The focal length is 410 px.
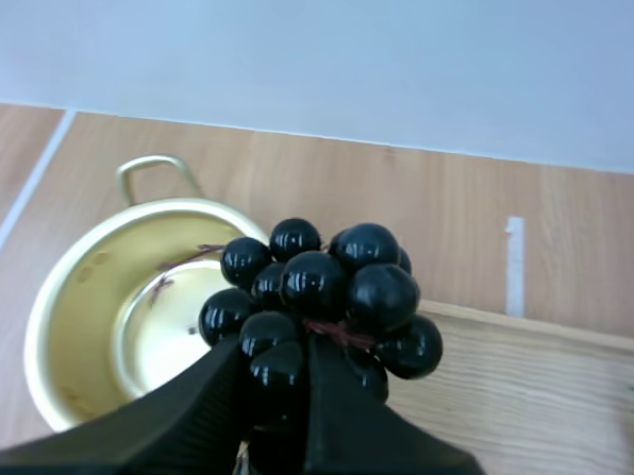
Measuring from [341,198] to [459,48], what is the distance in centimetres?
14.7

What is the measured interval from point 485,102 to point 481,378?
203mm

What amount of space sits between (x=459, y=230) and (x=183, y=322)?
9.14 inches

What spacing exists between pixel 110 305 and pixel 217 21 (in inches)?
8.84

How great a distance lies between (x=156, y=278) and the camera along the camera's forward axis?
1.102ft

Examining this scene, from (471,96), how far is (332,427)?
0.993 feet

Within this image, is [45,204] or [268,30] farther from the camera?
[45,204]

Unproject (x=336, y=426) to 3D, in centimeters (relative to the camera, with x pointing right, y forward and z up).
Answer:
(0.3, 6.3, -2.9)

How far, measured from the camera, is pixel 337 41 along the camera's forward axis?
29.1 centimetres

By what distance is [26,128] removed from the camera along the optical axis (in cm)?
43.6

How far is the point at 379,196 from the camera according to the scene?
35.7 centimetres

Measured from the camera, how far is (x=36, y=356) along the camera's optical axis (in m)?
0.251

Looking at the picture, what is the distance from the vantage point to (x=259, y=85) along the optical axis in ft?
1.142

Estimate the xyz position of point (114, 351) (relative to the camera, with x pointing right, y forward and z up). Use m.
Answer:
(-0.152, 0.311, -0.086)

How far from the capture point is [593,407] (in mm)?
261

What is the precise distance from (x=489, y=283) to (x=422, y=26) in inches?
7.49

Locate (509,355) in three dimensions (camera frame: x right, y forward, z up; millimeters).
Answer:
(133, 280, -82)

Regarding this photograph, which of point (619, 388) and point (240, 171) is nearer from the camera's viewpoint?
point (619, 388)

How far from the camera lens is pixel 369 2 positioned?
0.258 metres

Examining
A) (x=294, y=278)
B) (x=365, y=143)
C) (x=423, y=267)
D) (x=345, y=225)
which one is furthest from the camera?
(x=365, y=143)

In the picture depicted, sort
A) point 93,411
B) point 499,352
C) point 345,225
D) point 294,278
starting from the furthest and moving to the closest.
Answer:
point 345,225, point 499,352, point 93,411, point 294,278

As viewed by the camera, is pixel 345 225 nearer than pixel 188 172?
No

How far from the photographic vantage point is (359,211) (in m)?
0.352
